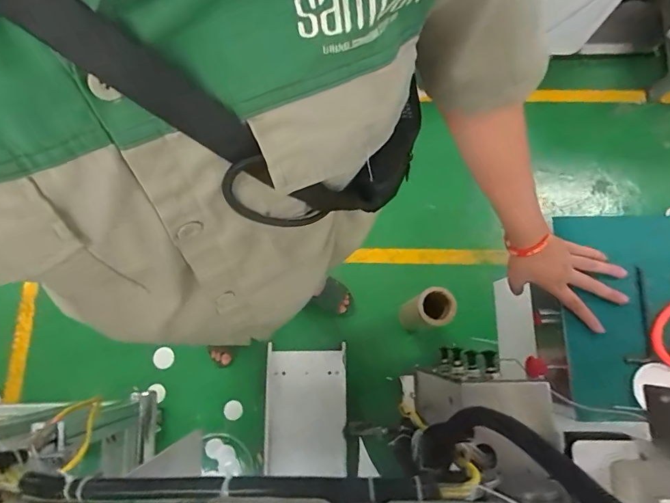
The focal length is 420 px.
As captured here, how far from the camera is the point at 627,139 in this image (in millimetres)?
1523

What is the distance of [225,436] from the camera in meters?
1.277

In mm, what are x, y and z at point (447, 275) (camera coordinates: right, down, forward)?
(379, 82, 1394)

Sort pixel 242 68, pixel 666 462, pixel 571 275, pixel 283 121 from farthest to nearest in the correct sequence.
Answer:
pixel 571 275
pixel 666 462
pixel 283 121
pixel 242 68

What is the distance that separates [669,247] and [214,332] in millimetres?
636

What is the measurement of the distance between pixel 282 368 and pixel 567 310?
0.950 meters

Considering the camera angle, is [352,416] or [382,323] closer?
[352,416]

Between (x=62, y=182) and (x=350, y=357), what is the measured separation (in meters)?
1.263

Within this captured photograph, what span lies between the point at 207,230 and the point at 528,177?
35.7 centimetres

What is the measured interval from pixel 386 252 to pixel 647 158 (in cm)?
99.7

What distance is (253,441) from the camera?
50.10 inches

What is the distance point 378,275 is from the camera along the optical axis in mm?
1482

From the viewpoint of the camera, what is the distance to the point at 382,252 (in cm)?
144.9

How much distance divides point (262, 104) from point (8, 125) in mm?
107

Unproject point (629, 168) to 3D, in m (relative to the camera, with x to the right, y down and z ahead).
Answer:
(1.044, -0.294, 1.466)

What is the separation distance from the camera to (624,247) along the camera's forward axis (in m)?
0.591

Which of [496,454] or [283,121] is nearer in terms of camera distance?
[283,121]

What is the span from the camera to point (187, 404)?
1.297m

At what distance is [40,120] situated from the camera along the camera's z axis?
0.581ft

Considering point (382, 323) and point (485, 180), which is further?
point (382, 323)

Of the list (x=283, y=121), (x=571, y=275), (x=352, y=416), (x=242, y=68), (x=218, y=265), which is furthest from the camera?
(x=352, y=416)

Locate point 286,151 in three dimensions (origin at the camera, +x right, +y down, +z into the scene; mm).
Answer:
(-26, -53, 220)

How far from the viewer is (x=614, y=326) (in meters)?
0.566
